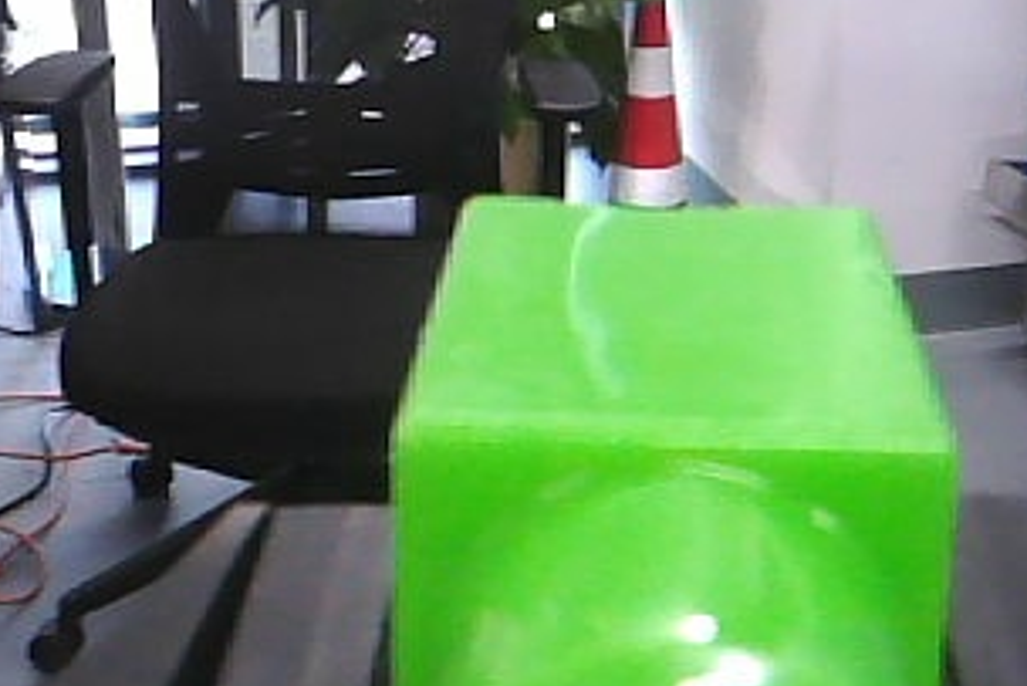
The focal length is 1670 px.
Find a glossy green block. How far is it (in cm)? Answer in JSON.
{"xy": [673, 380], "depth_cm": 9.4}
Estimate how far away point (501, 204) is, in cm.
11.5
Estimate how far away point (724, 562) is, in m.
0.084
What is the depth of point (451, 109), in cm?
214.5
